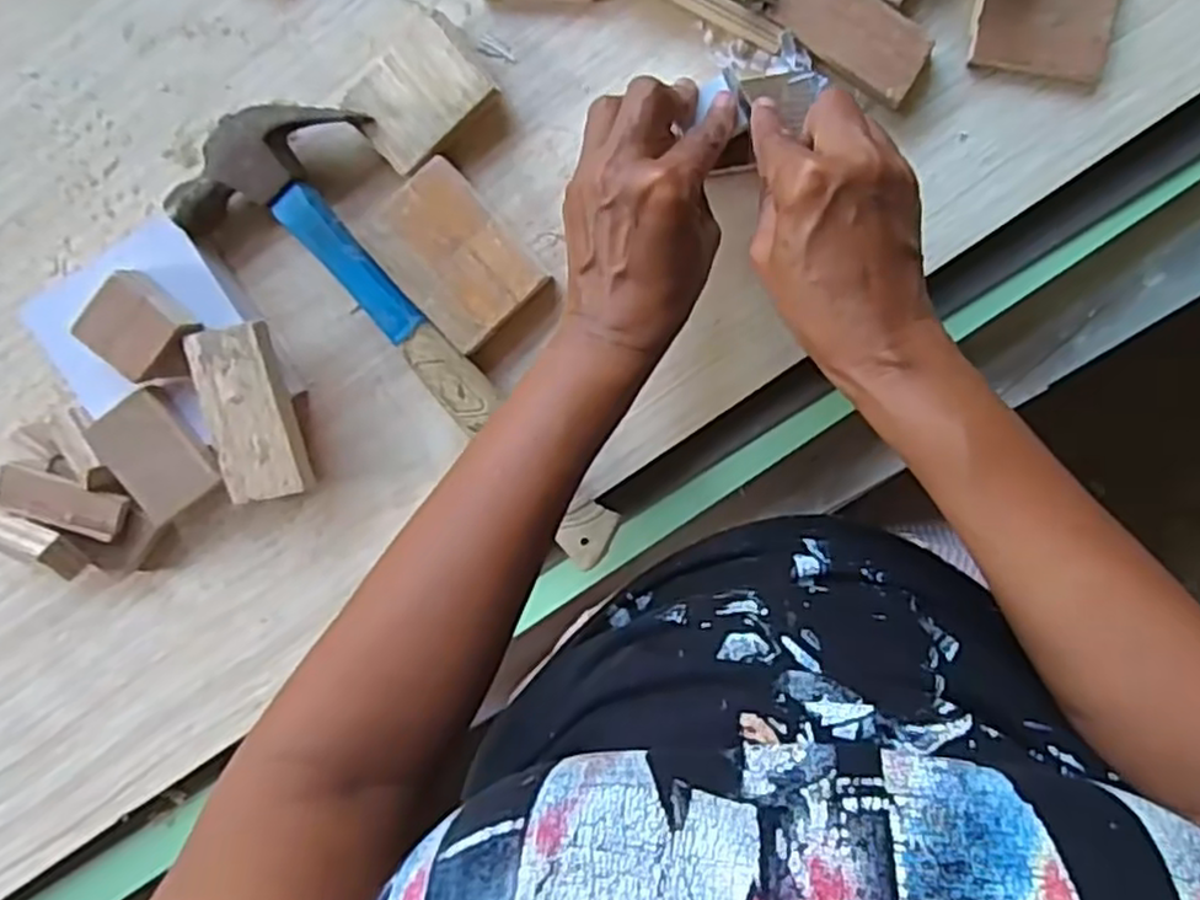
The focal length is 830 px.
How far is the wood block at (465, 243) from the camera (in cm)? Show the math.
Endpoints: (395, 190), (510, 320)
Actual size ≈ 9.0 cm
Size in pixels = √((510 − 395)² + (320 − 190)²) = 174 px
Distance from the camera = focal length × actual size ÷ size in pixels = 830 × 9.0 ÷ 174 = 42.9 cm
